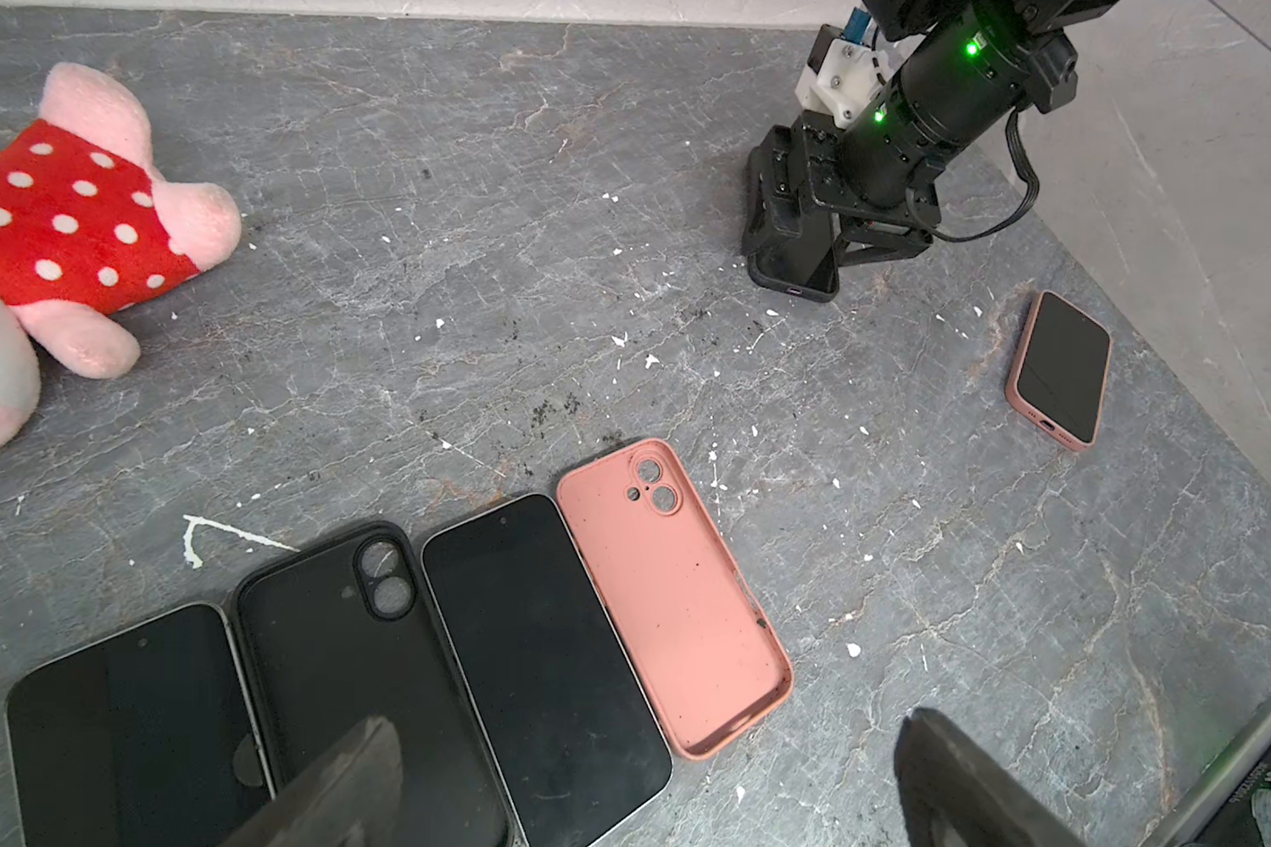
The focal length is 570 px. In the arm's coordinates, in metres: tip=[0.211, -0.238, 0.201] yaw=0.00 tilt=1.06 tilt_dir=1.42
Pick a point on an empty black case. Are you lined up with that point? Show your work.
Empty black case: at (358, 696)
Where the gripper would land, going straight down: (538, 798)
Offset right in the image ≈ -0.081 m
Offset up in the image ≈ 0.035 m
Image right, in the arm's axes = (cos(yaw), sin(yaw)) = (cos(0.00), sin(0.00)) = (1.000, 0.000)
Image up, in the arm's axes = (-sin(yaw), cos(yaw)) = (0.000, 1.000)
Move = offset right * image right + offset up * image up = -0.081 * (1.000, 0.000) + 0.035 * (0.000, 1.000) = (-0.081, 0.035) m
Goal = tip + move = (0.211, -0.238) + (-0.081, 0.035) = (0.130, -0.203) m
Length of the move = sqrt((-0.081)^2 + 0.035^2) = 0.088 m
Lined up (within 0.02 m)? 0.088 >= 0.02, so no
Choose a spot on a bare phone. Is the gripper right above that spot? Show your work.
Bare phone: at (120, 760)
Where the gripper would land, going straight down: (538, 798)
Offset right in the image ≈ -0.158 m
Offset up in the image ≈ 0.011 m
Image right, in the arm's axes = (cos(yaw), sin(yaw)) = (cos(0.00), sin(0.00)) = (1.000, 0.000)
Image up, in the arm's axes = (-sin(yaw), cos(yaw)) = (0.000, 1.000)
Move = offset right * image right + offset up * image up = -0.158 * (1.000, 0.000) + 0.011 * (0.000, 1.000) = (-0.158, 0.011) m
Goal = tip + move = (0.211, -0.238) + (-0.158, 0.011) = (0.053, -0.227) m
Length of the move = sqrt((-0.158)^2 + 0.011^2) = 0.158 m
Lined up (within 0.02 m)? 0.158 >= 0.02, so no
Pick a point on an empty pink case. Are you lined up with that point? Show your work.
Empty pink case: at (676, 599)
Where the gripper would land, going straight down: (538, 798)
Offset right in the image ≈ 0.064 m
Offset up in the image ≈ 0.087 m
Image right, in the arm's axes = (cos(yaw), sin(yaw)) = (cos(0.00), sin(0.00)) = (1.000, 0.000)
Image up, in the arm's axes = (-sin(yaw), cos(yaw)) = (0.000, 1.000)
Move = offset right * image right + offset up * image up = 0.064 * (1.000, 0.000) + 0.087 * (0.000, 1.000) = (0.064, 0.087) m
Goal = tip + move = (0.211, -0.238) + (0.064, 0.087) = (0.275, -0.151) m
Length of the move = sqrt(0.064^2 + 0.087^2) = 0.108 m
Lined up (within 0.02 m)? 0.108 >= 0.02, so no
